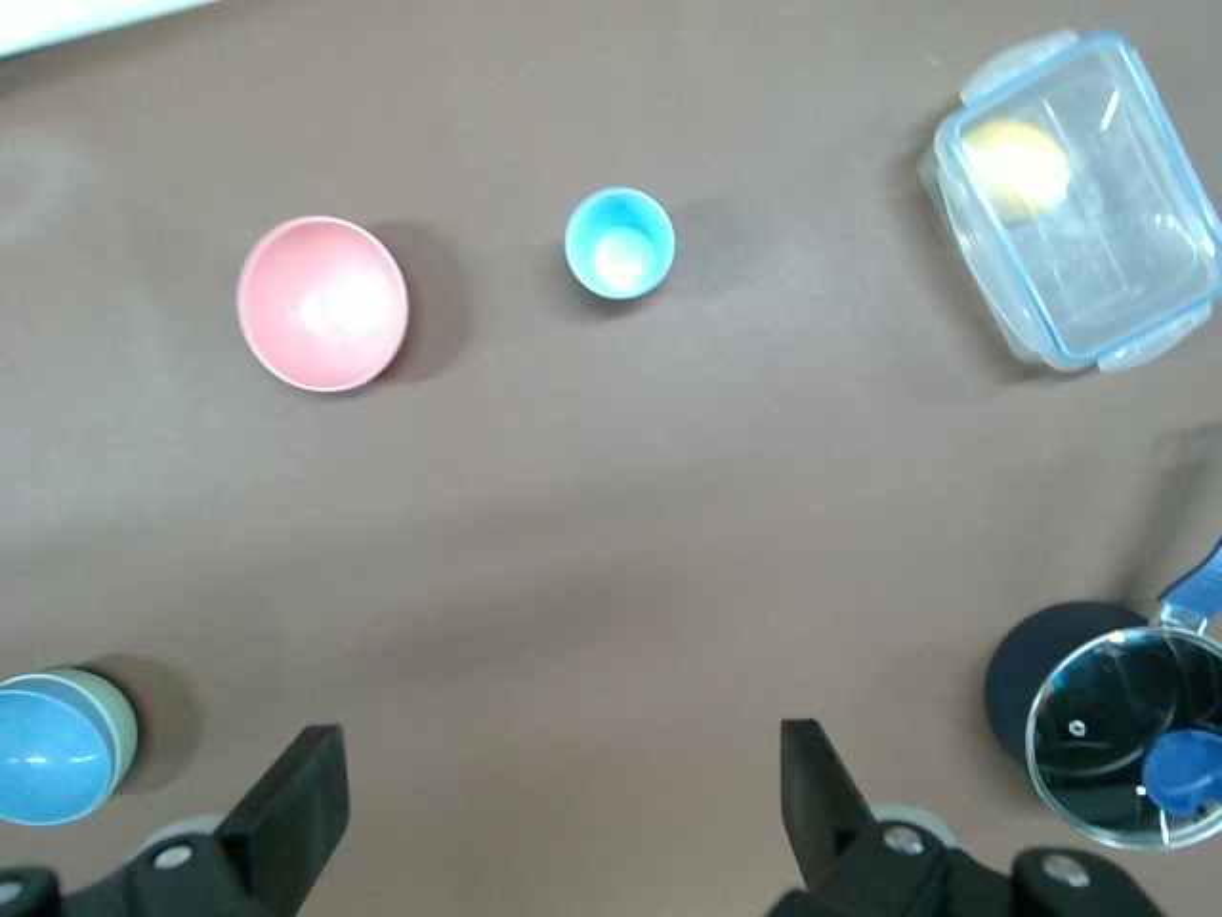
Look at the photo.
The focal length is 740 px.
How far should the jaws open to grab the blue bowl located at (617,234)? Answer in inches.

3.2 in

